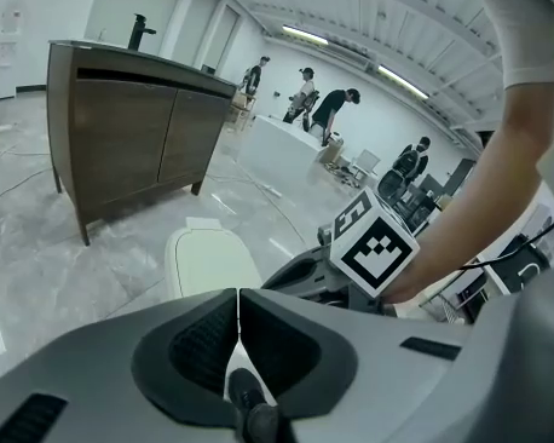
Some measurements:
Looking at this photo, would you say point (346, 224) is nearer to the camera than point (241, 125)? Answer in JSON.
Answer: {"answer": true}
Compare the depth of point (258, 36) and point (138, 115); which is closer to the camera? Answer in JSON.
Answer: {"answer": "point (138, 115)"}
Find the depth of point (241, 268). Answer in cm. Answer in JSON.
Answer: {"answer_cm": 44}
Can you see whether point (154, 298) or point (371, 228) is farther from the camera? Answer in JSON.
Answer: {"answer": "point (154, 298)"}
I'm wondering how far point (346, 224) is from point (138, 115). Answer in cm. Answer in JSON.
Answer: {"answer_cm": 68}
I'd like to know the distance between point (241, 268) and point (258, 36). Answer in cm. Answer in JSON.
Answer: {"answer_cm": 611}
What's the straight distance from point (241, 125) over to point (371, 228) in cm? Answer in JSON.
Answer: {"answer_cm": 394}
